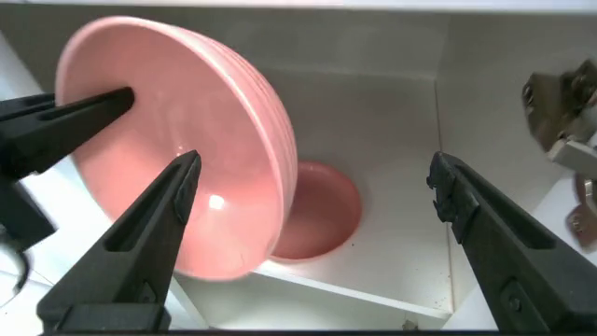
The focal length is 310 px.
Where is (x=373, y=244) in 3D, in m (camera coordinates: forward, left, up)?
(0.344, -0.088, -0.086)

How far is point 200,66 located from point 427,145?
1.202ft

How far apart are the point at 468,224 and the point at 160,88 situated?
16.2cm

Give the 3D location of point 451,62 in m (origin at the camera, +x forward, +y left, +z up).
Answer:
(0.445, -0.229, 0.159)

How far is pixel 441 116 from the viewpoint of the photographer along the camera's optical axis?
1.476 feet

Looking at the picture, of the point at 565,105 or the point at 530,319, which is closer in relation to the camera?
the point at 530,319

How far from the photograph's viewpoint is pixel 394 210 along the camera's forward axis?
0.369m

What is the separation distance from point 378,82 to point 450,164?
0.477 metres

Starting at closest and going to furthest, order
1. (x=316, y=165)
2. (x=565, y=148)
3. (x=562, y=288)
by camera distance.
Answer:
(x=562, y=288) → (x=565, y=148) → (x=316, y=165)

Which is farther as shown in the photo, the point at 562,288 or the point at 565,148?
the point at 565,148

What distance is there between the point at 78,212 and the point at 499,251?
410mm

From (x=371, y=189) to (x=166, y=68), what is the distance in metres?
0.301

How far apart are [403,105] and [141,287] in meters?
0.495

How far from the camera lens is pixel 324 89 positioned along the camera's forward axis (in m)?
0.557

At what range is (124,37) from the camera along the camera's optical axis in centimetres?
14.1

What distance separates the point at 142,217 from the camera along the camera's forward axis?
0.282 ft

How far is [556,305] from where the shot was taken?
6.3 centimetres

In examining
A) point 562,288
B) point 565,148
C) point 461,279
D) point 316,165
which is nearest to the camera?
point 562,288

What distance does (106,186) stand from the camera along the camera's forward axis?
18.2cm

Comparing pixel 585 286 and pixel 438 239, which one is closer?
pixel 585 286

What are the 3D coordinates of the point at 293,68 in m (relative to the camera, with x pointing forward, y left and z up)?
(0.619, 0.007, 0.205)

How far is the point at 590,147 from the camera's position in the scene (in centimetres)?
12.6

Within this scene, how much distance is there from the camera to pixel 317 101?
1.759 ft
